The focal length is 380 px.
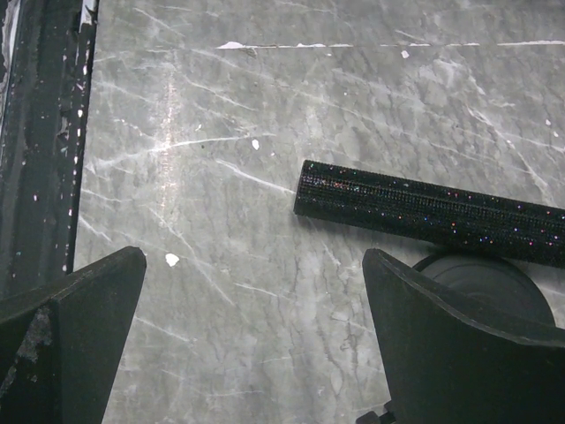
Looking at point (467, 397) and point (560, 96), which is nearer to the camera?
point (467, 397)

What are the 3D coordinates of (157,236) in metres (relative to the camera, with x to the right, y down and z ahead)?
(-0.092, 0.018, 0.278)

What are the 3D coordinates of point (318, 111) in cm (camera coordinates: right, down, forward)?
(2.8, -7.8, 30.1)

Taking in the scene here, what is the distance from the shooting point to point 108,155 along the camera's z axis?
0.950 ft

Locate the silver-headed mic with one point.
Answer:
(448,216)

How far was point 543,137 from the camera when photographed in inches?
11.88

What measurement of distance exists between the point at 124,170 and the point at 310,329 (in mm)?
181

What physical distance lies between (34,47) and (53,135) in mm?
82

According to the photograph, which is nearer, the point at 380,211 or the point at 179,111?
the point at 380,211

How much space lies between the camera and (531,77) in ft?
1.02

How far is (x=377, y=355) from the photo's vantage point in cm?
26.6

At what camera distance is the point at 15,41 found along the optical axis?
302 mm

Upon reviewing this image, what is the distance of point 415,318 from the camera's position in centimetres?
9.9

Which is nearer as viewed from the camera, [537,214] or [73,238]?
[537,214]

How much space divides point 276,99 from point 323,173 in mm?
84

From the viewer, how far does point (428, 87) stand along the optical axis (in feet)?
1.01

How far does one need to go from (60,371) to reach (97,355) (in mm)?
20

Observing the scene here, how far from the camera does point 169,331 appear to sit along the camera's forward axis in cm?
26.5
